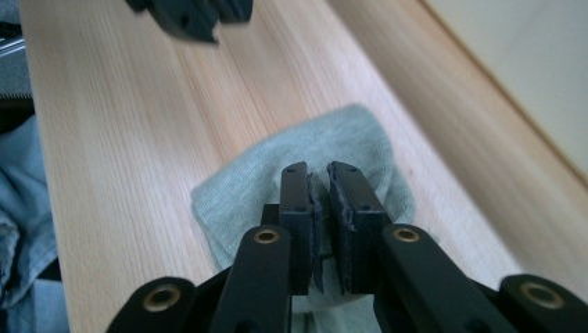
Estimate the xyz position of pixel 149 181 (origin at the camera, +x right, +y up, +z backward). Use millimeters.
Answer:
(-69, -7, -144)

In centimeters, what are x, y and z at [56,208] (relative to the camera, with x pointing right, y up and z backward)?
(-11.4, -2.0, -14.4)

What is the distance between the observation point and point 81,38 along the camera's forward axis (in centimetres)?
18.0

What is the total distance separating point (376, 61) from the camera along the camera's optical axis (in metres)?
0.155

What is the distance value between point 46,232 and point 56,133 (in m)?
0.070

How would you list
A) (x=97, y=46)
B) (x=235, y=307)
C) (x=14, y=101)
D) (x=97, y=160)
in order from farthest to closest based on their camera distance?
(x=14, y=101) → (x=97, y=46) → (x=97, y=160) → (x=235, y=307)

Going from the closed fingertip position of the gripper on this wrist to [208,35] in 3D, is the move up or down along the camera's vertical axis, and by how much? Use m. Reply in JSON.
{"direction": "up", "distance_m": 0.048}

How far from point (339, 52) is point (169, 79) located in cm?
9.2

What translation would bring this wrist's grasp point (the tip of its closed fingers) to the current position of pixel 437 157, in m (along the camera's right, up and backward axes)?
(0.056, 0.011, -0.023)

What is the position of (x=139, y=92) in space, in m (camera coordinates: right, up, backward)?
(-0.083, 0.040, -0.162)

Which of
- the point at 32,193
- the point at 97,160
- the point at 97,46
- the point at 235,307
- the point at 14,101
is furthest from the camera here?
the point at 14,101

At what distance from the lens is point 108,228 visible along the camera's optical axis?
13.8cm

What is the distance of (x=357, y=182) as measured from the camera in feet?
0.258

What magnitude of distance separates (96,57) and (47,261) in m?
0.121

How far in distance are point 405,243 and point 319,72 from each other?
0.378ft

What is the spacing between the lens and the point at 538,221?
12.2 centimetres

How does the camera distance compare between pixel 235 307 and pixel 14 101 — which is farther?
pixel 14 101

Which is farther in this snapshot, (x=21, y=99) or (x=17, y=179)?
(x=21, y=99)

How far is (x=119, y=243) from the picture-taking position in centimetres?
13.5

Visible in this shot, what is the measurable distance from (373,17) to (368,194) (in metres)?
0.130

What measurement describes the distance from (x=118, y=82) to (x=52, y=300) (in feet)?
0.407

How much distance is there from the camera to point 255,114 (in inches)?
5.94

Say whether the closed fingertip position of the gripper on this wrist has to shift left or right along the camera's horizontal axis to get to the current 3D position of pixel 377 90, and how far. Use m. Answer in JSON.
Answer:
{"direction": "right", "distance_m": 0.033}

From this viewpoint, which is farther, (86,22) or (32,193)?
(32,193)

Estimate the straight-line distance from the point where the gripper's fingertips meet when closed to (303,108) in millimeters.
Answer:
51

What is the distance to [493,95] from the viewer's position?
14.3 centimetres

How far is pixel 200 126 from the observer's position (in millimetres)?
152
